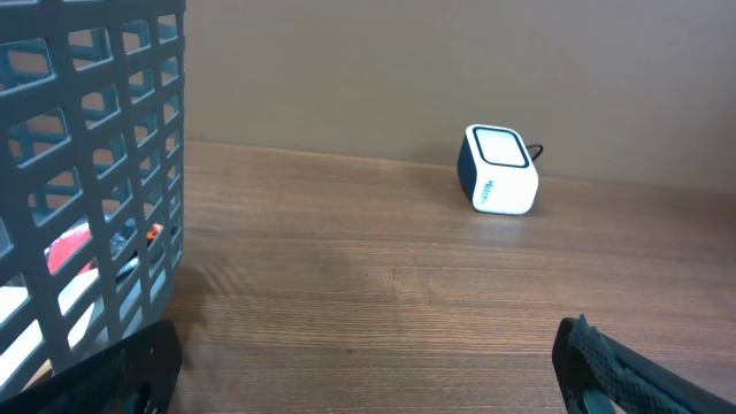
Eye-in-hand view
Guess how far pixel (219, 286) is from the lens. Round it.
13 inches
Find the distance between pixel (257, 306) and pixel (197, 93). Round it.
16 inches
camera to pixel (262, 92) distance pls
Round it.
23 inches
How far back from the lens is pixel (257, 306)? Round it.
13 inches
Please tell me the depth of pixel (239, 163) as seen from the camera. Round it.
21 inches
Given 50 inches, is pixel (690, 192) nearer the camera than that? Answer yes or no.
Yes
